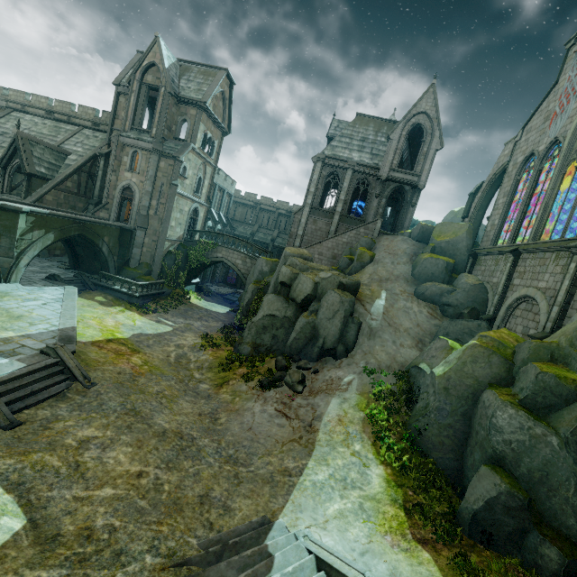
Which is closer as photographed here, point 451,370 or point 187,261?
point 451,370

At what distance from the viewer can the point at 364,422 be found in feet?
41.7

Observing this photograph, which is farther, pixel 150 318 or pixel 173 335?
pixel 150 318

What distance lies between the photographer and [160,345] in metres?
18.7

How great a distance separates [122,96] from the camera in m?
28.7

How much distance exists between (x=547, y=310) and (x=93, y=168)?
1531 inches

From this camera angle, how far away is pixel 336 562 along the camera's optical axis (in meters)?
6.70

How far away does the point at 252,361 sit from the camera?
17312mm

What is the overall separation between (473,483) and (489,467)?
0.70 m

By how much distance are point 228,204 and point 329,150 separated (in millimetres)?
21035

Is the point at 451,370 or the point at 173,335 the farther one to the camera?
the point at 173,335

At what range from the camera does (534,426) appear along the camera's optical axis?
8555 mm

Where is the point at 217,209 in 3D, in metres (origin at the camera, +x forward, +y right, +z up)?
(43.31, -10.63, 11.84)

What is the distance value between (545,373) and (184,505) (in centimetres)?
1150

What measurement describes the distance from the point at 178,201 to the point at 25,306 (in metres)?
15.9

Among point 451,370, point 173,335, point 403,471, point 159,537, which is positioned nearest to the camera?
point 159,537

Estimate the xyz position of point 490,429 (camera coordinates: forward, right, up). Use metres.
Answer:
(9.27, 6.51, -4.54)

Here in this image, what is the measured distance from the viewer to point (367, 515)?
9.09 metres

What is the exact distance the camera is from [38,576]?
543 cm

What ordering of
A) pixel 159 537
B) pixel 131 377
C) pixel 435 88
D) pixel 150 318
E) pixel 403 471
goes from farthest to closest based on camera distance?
1. pixel 435 88
2. pixel 150 318
3. pixel 131 377
4. pixel 403 471
5. pixel 159 537

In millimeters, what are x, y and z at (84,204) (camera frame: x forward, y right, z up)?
(30000, -21234, 8766)

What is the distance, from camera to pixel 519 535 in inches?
309

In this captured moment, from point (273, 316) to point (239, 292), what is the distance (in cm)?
2673
